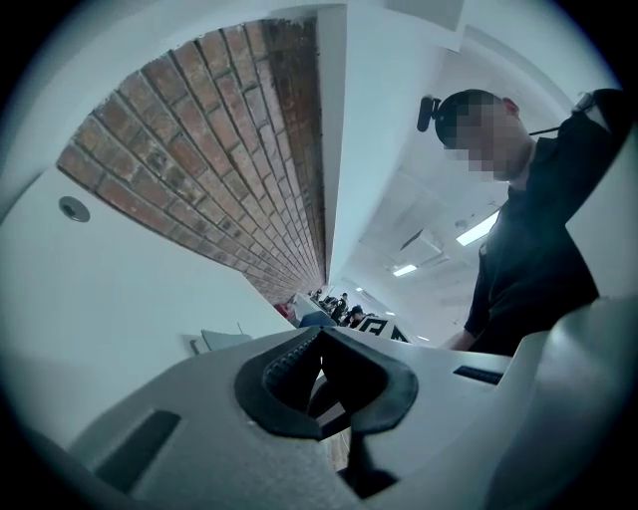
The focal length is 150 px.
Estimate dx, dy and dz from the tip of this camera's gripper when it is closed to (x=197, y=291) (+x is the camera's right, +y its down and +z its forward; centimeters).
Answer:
(-32.6, 4.7, 21.9)

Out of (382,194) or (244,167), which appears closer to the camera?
(244,167)

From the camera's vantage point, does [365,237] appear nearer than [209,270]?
No

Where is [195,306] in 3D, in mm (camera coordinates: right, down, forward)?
(-284, 123, 282)

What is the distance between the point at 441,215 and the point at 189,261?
3087 millimetres

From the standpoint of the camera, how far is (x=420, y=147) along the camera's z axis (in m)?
1.539

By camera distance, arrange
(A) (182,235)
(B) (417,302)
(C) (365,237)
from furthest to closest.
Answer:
1. (B) (417,302)
2. (C) (365,237)
3. (A) (182,235)

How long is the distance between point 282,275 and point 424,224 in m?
2.769

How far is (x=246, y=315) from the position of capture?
1.480 feet

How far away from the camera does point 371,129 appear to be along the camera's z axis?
59.0 centimetres

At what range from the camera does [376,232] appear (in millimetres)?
3795

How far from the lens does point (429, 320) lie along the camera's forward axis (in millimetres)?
4469

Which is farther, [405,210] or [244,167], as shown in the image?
[405,210]

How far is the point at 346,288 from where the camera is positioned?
5.263 metres

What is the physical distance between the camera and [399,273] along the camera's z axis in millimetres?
4191

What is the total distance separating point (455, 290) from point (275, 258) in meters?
4.890

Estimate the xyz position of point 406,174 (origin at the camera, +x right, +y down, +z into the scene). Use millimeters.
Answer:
(1391, -1251, 2026)

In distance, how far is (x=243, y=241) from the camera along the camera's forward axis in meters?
0.632

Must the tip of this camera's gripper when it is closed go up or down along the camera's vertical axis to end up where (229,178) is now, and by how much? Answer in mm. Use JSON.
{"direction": "up", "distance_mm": 285}

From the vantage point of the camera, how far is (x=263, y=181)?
51.8cm

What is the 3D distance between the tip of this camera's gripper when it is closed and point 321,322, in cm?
173.2

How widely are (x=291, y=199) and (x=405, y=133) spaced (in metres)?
1.352

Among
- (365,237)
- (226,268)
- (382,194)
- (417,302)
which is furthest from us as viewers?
(417,302)

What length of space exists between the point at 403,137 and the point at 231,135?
155.7 centimetres

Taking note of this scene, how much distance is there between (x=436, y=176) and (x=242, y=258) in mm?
2553

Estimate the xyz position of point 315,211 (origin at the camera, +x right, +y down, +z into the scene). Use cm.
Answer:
(-2.1, -30.1, 105.2)

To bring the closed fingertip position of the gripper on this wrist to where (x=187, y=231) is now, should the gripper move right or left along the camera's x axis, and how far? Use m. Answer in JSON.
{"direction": "left", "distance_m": 0.410}
